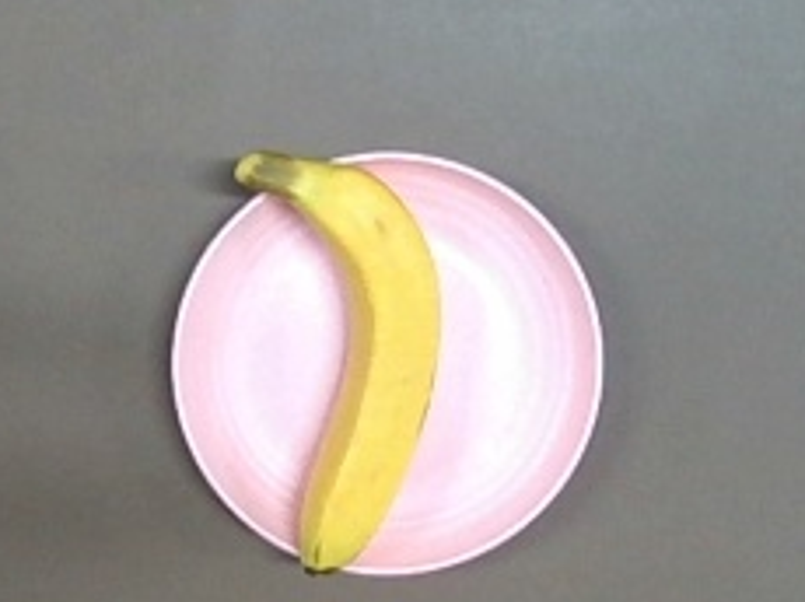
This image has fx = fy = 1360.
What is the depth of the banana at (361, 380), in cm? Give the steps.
Real size: about 16.0 cm
Edges: (325, 161), (384, 513)
Apparent size = sqrt((384 - 325)^2 + (513 - 161)^2) = 357 px
Distance from the camera = focal length * real size / apparent size = 1360 * 16.0 / 357 = 61.0 cm
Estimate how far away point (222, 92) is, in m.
0.63
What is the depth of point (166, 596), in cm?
66.6
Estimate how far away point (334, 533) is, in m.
0.61
